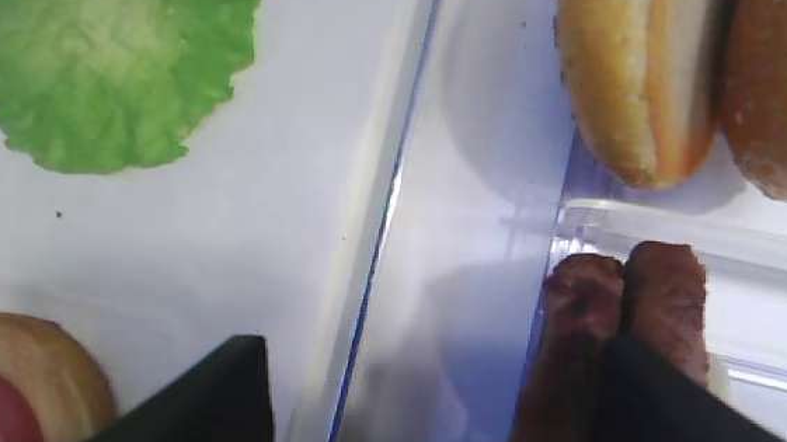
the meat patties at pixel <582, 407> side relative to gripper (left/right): Right
